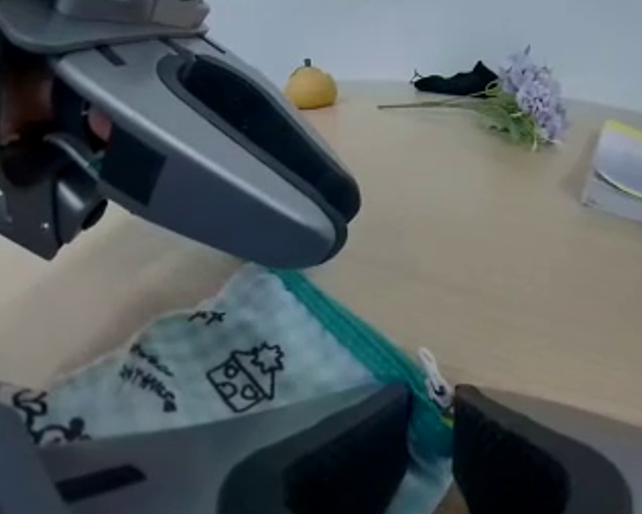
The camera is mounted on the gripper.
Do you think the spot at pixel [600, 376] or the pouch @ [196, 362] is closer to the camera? The spot at pixel [600, 376].
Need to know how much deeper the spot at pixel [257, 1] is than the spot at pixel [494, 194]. 26.5 inches.
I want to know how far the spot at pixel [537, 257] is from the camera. 6.0 inches.
